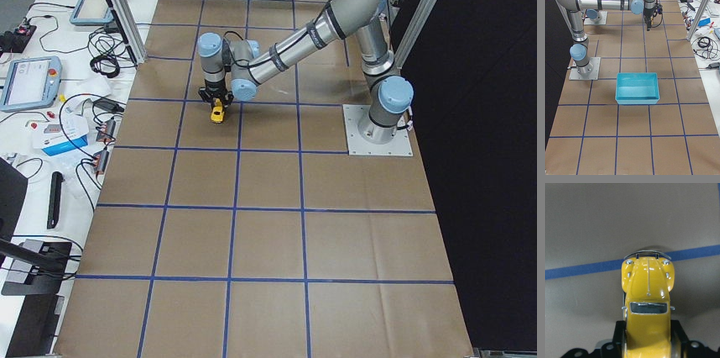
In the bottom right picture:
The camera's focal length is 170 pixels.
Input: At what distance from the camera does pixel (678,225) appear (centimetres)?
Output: roughly 16.4 cm
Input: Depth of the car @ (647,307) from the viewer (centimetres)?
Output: roughly 14.0 cm
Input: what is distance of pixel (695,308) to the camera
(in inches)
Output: roughly 6.9 in
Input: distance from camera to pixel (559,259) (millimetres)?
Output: roughly 172 mm
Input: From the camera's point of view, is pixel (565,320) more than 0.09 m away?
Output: yes
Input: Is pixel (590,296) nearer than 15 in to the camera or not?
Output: yes
